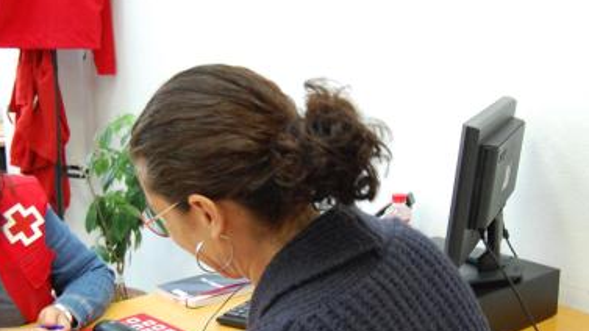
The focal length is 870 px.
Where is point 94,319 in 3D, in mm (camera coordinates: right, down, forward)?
(-462, 356, 1999)

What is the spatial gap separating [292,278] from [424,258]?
0.17 m

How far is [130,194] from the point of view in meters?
3.12

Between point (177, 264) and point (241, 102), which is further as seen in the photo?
point (177, 264)

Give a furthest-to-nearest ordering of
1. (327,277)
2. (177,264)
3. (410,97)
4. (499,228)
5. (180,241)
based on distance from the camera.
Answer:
(177,264) → (410,97) → (499,228) → (180,241) → (327,277)

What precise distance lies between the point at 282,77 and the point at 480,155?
3.90 feet

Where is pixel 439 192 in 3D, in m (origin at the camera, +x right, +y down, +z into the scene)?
(0.39, 0.07, 2.33)

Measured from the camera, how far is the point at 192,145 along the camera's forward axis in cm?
106

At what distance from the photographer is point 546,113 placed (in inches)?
81.4

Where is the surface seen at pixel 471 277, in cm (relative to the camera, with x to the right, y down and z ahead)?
(38, 24, 188)

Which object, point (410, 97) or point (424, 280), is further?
point (410, 97)

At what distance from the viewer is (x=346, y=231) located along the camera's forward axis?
104 cm

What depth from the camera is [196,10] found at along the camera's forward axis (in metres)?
3.07

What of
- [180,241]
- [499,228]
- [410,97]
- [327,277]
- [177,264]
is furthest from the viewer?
[177,264]

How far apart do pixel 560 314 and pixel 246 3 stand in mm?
1447

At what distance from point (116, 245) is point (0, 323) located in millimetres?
1159

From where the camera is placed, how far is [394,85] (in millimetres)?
2412

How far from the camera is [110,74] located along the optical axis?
3.49 m

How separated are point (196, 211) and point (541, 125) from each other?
1224 millimetres

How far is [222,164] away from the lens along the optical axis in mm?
1045

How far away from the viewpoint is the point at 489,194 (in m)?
1.70

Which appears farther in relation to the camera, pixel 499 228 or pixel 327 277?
pixel 499 228

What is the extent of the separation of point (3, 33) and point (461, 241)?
2.25m
